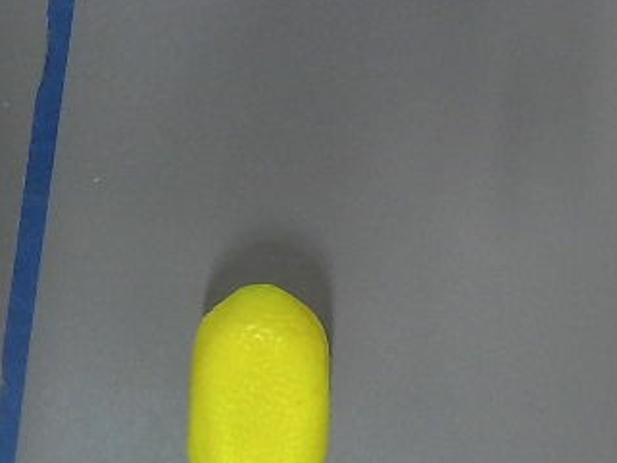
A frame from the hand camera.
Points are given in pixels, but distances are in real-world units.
Between the spot at pixel (275, 214) and the spot at pixel (177, 208), how far is it? Reply in plain English.
distance from the spot at pixel (177, 208) to the spot at pixel (275, 214) is roughly 3.8 cm
From this vantage point, how far off is the spot at pixel (275, 214)? Reply in plain English.
Measured from the camera, the spot at pixel (275, 214) is 35.2 cm away.
The spot at pixel (531, 279) is how far from the camera? Reply in plain English.
Seen from the camera, the spot at pixel (531, 279) lies at a depth of 35.9 cm.
Tell me the distance from the viewpoint to the spot at pixel (370, 93). Reply in plain English.
The range from the camera to the spot at pixel (370, 93) is 35.3 cm.
Guess how far the spot at pixel (177, 208) is from the lens. Reply in plain English.
Along the camera's viewing axis, the spot at pixel (177, 208) is 35.0 cm out.
depth from camera for the spot at pixel (608, 262)
Reply in plain English.
The spot at pixel (608, 262) appears at a camera distance of 36.1 cm.
Please report the distance between the lens and the spot at pixel (225, 27). Reply in plain English.
In this image, the depth of the spot at pixel (225, 27) is roughly 34.8 cm.
Depth of the spot at pixel (116, 110) from the viewer? Reply in plain English.
The camera sees the spot at pixel (116, 110) at a depth of 34.7 cm.
